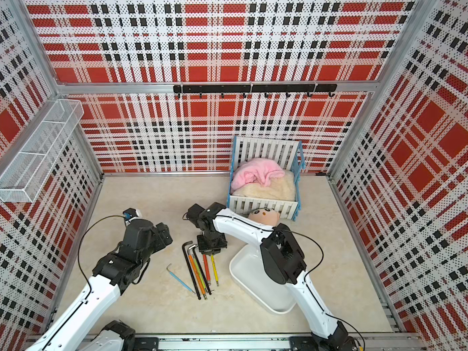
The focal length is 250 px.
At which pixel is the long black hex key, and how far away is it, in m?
(183, 246), 0.971 m
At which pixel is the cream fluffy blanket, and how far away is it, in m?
(282, 187), 1.063 m
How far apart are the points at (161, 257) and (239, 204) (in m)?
0.383
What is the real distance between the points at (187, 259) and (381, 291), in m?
0.734
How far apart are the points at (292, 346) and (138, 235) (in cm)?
58.8
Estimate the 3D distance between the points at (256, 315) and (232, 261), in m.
0.190
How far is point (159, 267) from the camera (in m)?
0.922
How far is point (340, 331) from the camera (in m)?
0.653
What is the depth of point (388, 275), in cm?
90.7
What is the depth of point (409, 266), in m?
0.813
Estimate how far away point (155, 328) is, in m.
0.799
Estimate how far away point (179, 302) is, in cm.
84.5
